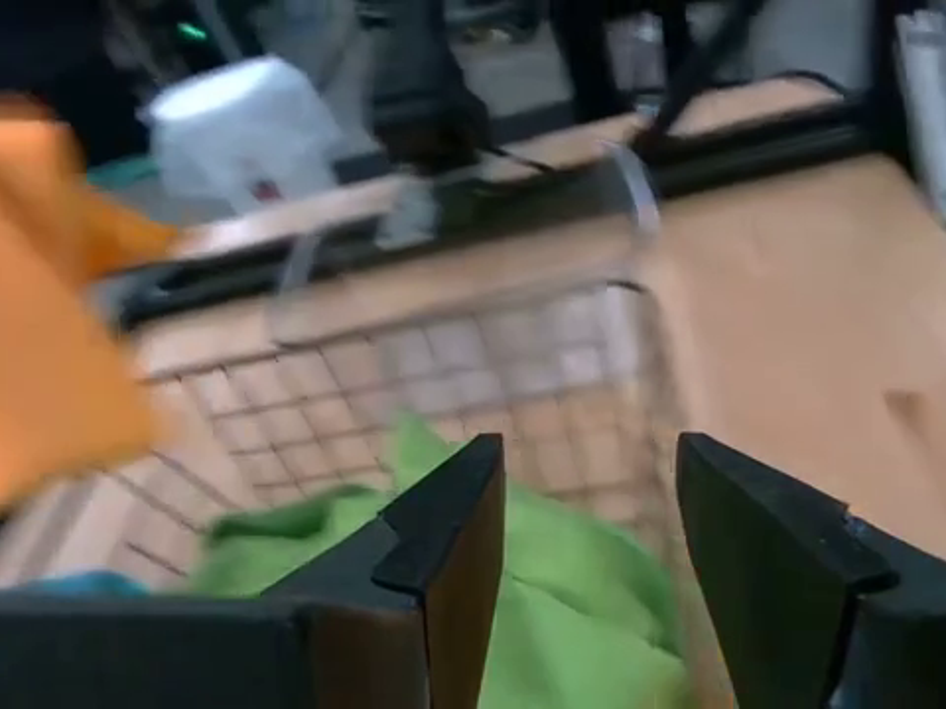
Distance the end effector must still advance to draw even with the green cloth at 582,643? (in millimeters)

77 mm more.

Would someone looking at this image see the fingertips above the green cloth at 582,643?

Yes.

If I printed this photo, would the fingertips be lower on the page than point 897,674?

No.

